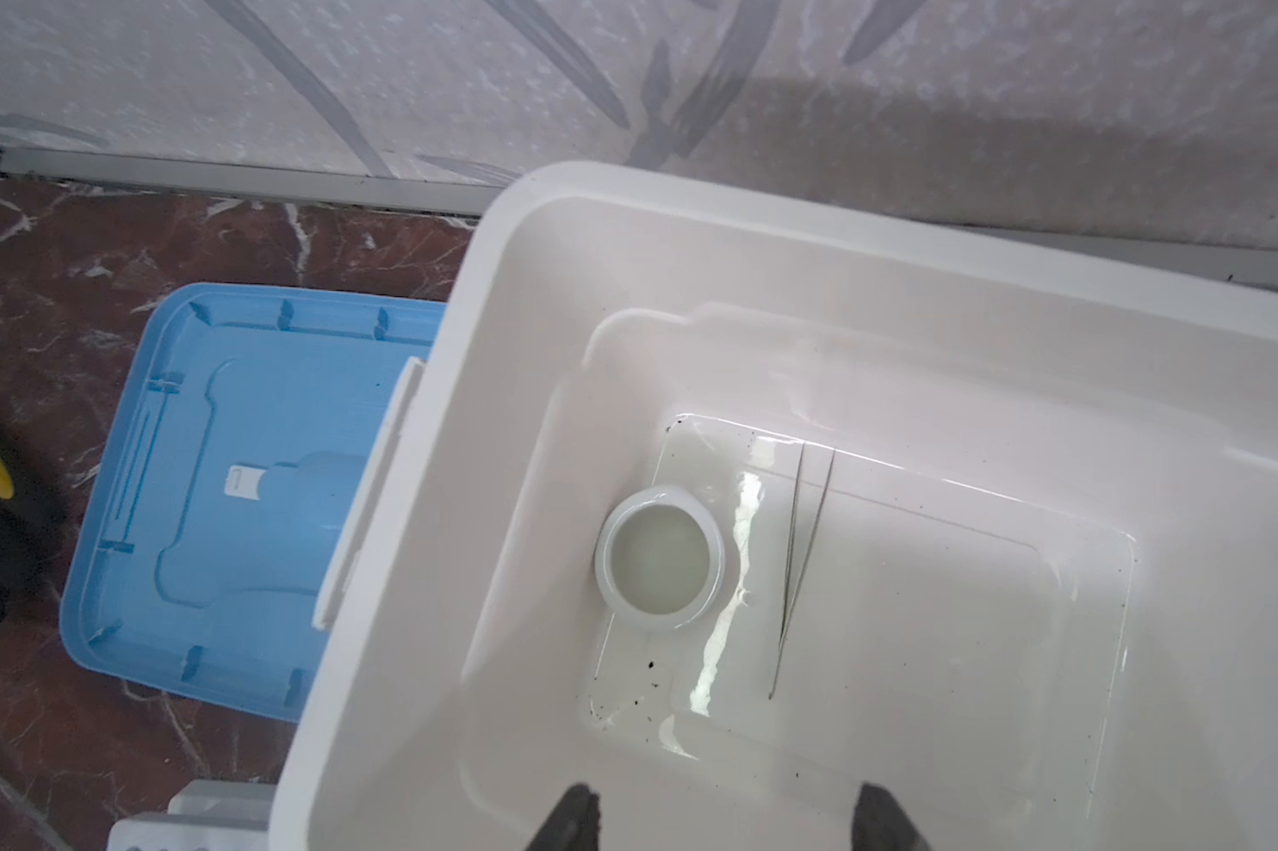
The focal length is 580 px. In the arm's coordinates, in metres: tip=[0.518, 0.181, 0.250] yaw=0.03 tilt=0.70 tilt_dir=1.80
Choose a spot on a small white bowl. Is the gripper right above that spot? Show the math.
Small white bowl: pixel (623, 586)
Going straight down, the gripper lands at: (782, 675)
Offset right in the image ≈ -0.083 m
Offset up in the image ≈ 0.045 m
Image right, in the arm's axes = (cos(yaw), sin(yaw)) = (cos(0.03), sin(0.03)) = (1.000, 0.030)
Image up, in the arm's axes = (-sin(yaw), cos(yaw)) = (-0.030, 1.000)
Move = offset right × image right + offset up × image up = -0.083 × (1.000, 0.030) + 0.045 × (-0.030, 1.000) = (-0.084, 0.043) m
New position = tip + move = (0.518, 0.181) + (-0.084, 0.043) = (0.434, 0.224) m
Length of the move = √((-0.084)² + 0.043²) = 0.094 m
Lined up (within 0.02 m)? 0.094 ≥ 0.02, so no
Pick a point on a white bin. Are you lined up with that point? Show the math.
White bin: pixel (1180, 625)
Going straight down, the gripper lands at: (782, 675)
Offset right in the image ≈ 0.186 m
Offset up in the image ≈ 0.025 m
Image right, in the arm's axes = (cos(yaw), sin(yaw)) = (cos(0.03), sin(0.03)) = (1.000, 0.030)
Image up, in the arm's axes = (-sin(yaw), cos(yaw)) = (-0.030, 1.000)
Move = offset right × image right + offset up × image up = 0.186 × (1.000, 0.030) + 0.025 × (-0.030, 1.000) = (0.185, 0.031) m
New position = tip + move = (0.518, 0.181) + (0.185, 0.031) = (0.703, 0.212) m
Length of the move = √(0.185² + 0.031²) = 0.188 m
Lined up (within 0.02 m)? 0.188 ≥ 0.02, so no
